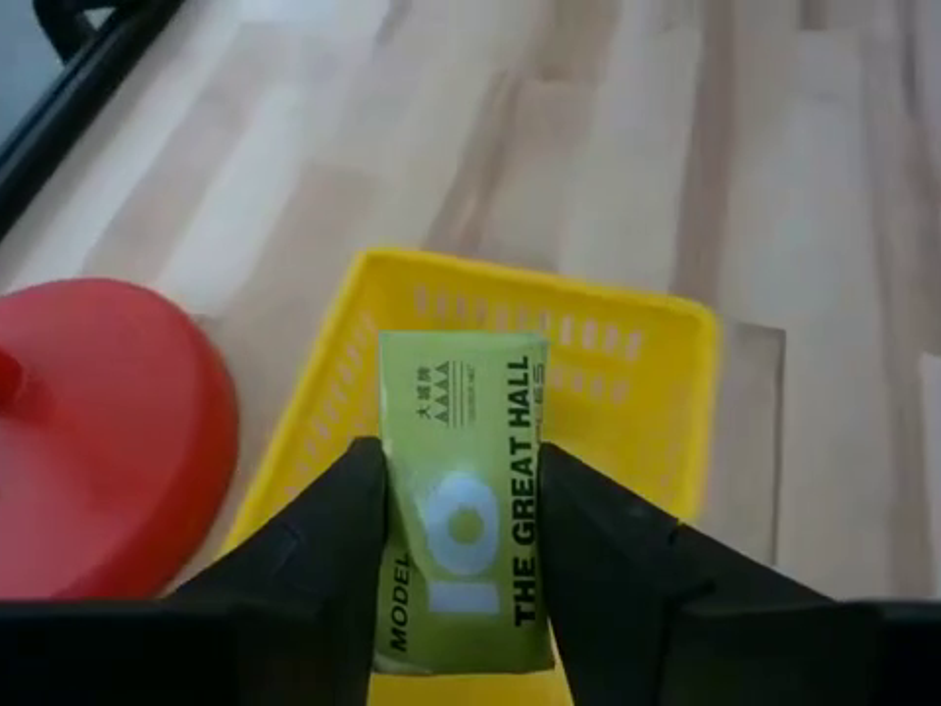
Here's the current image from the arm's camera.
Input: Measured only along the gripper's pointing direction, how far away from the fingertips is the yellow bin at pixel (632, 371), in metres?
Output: about 0.105 metres
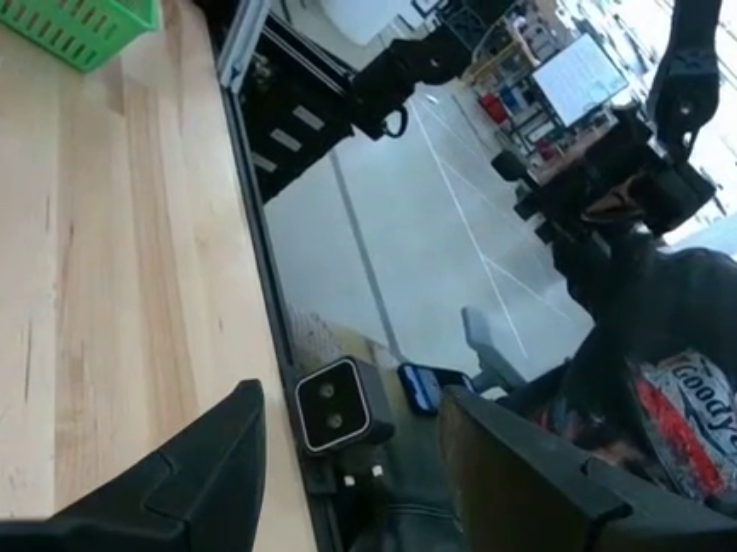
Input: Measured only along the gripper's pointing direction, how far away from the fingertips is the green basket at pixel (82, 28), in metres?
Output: about 0.270 metres
